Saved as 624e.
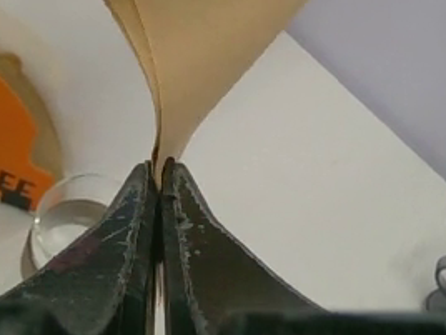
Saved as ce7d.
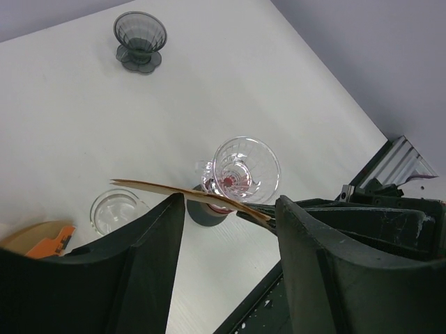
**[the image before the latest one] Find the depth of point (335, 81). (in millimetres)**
771 mm

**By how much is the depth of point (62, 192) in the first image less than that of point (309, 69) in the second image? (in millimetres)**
397 mm

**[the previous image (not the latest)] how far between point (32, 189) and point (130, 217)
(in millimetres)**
412 mm

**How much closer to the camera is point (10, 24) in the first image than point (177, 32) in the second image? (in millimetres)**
211 mm

